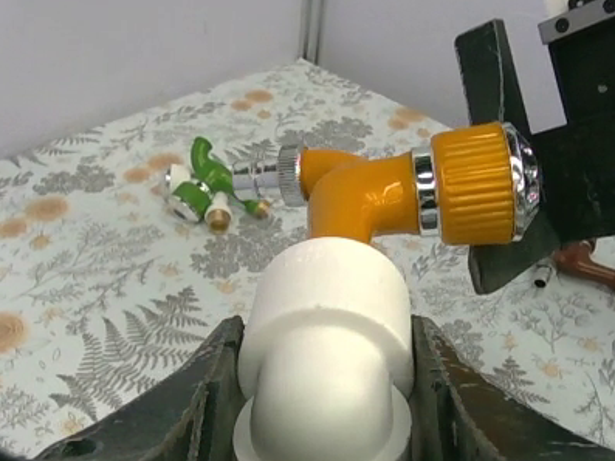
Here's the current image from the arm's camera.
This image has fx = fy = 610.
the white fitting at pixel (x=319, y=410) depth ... 102mm
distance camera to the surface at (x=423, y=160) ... 194mm
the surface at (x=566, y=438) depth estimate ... 76mm
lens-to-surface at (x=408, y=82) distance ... 947mm
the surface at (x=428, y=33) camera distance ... 886mm
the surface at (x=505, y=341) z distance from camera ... 544mm
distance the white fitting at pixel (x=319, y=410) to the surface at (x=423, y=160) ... 112mm
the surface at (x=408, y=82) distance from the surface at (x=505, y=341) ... 522mm
